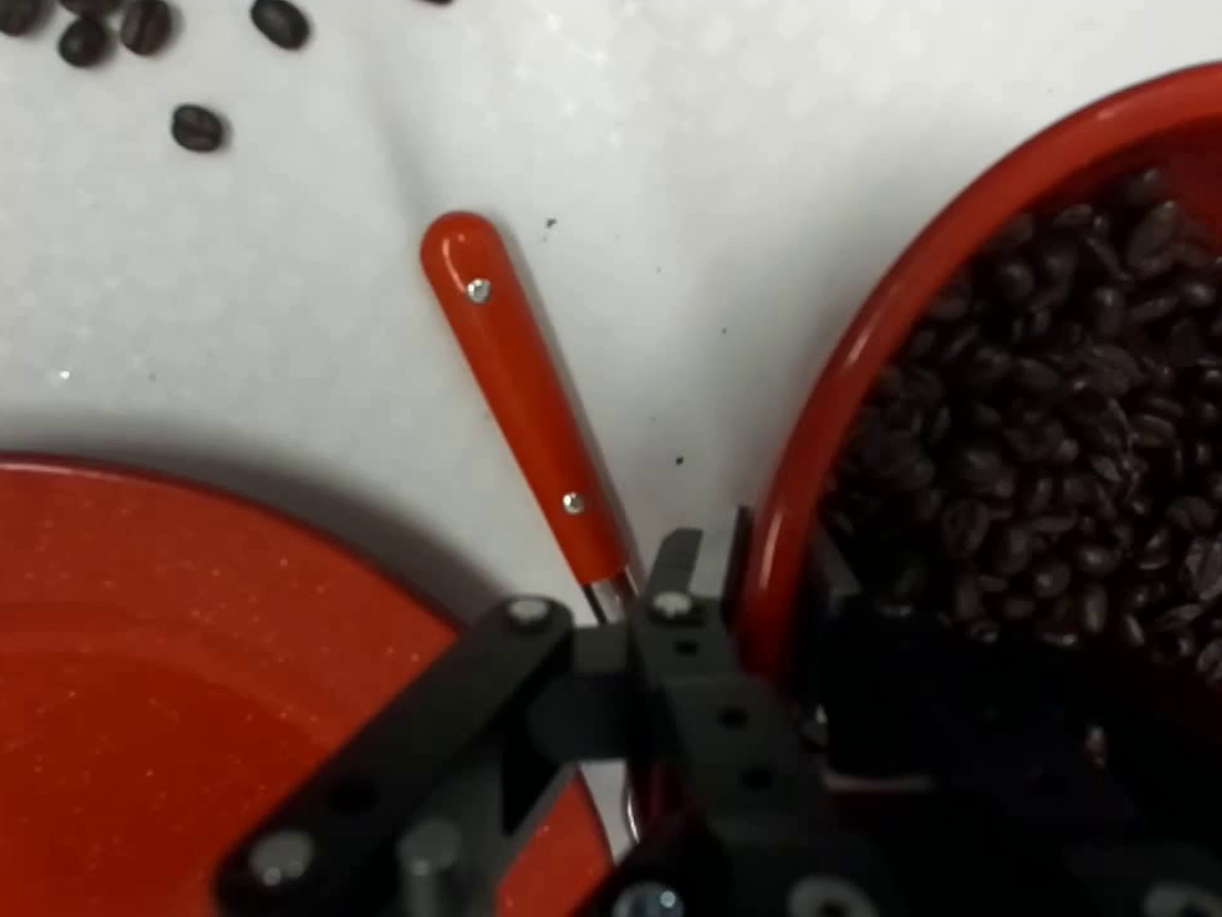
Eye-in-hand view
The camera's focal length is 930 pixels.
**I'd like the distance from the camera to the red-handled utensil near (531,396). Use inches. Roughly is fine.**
8in

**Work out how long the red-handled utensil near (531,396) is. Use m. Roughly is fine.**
0.09m

